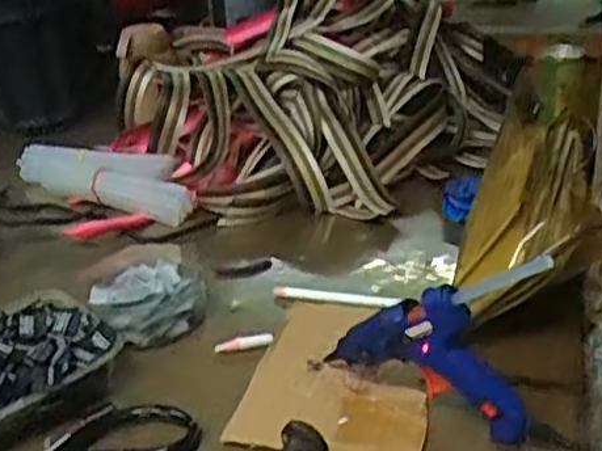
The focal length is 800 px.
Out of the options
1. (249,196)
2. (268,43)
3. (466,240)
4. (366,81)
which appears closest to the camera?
(466,240)

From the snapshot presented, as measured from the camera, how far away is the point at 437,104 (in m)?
0.907

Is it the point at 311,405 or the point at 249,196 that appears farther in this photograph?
the point at 249,196

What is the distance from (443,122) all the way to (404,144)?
0.074m

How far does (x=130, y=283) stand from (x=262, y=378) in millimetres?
171

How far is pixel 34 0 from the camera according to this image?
1062 mm

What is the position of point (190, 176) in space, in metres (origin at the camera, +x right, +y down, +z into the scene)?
(-0.117, -0.052, 0.849)

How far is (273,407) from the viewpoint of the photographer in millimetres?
538

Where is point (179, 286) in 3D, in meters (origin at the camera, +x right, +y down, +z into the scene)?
(-0.101, 0.050, 0.660)

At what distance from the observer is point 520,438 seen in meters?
0.498

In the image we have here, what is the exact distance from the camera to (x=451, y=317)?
0.495 meters

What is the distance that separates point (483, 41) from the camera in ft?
3.708

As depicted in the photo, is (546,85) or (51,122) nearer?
(546,85)

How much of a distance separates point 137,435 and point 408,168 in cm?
44.2

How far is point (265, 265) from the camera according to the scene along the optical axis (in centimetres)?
71.8

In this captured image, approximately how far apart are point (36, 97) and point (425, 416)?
30.12 inches

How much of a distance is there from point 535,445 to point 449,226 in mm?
312

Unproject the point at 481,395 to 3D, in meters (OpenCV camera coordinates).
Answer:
(0.113, 0.106, 0.497)

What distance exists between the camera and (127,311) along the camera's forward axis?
0.640 m

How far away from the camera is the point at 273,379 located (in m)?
0.571

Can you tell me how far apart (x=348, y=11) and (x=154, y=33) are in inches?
10.08

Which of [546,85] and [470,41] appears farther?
[470,41]

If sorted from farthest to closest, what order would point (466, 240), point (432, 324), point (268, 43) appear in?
point (268, 43)
point (466, 240)
point (432, 324)
